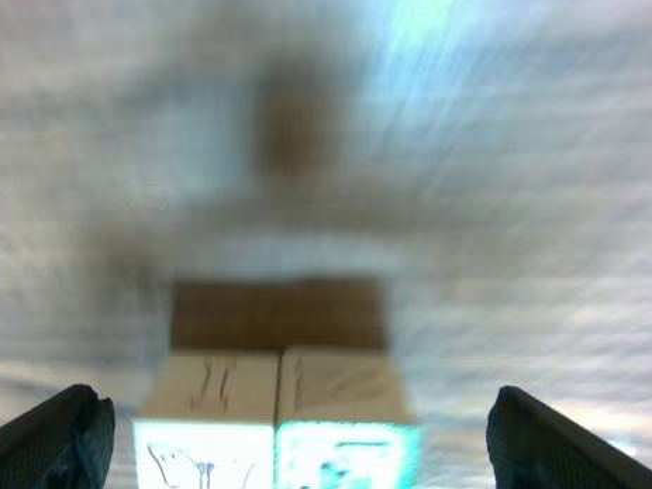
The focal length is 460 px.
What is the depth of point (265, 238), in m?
0.119
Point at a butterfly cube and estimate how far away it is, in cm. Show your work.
Pixel: (204, 423)
Edges: (134, 427), (273, 427)
Apparent span = 273 − 134 = 139 px
True span ≈ 3.1 cm
Depth = focal length × true span / apparent span = 460 × 3.1 / 139 = 10.3 cm
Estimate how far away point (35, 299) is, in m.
0.126
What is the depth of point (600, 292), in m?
0.119
